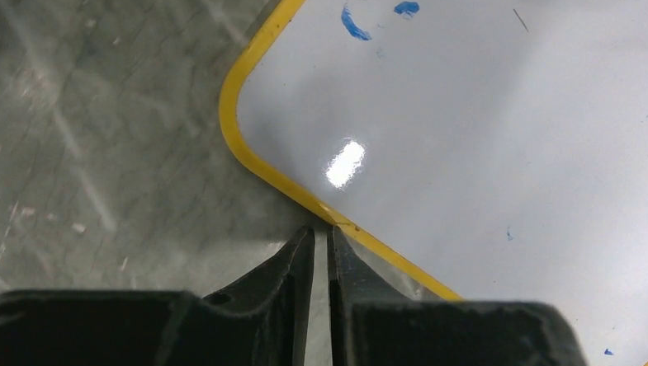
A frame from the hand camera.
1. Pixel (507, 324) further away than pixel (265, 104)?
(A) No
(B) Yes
(A)
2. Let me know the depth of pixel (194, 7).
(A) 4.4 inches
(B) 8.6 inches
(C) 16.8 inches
(A)
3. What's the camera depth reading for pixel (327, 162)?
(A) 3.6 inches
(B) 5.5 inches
(B)
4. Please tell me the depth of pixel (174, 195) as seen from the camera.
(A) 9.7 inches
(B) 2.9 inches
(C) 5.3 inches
(C)
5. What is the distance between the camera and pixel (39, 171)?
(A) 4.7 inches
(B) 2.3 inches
(A)
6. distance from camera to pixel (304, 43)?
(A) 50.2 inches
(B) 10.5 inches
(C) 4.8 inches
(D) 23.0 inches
(C)
